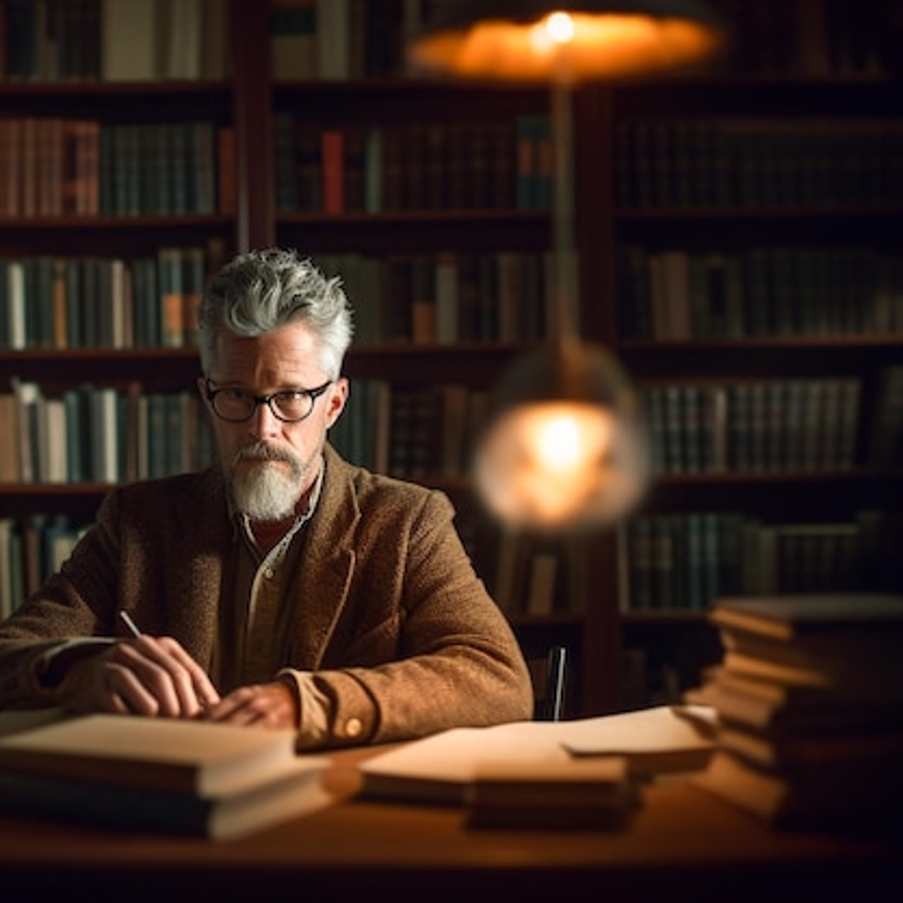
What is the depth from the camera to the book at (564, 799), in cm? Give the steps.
Edges: (466, 793), (639, 793)
True span parallel to the image plane ≈ 14.4 cm
Span in pixels = 639 - 466 = 173 px
Focal length ≈ 1430 px
Distance from the camera = focal length × true span / span in pixels = 1430 × 14.4 / 173 = 119.0 cm
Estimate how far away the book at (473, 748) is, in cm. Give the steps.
Edges: (361, 780), (709, 730)
True span parallel to the image plane ≈ 34.4 cm
Span in pixels = √((709 - 361)² + (780 - 730)²) = 352 px
Distance from the camera = focal length × true span / span in pixels = 1430 × 34.4 / 352 = 139.8 cm
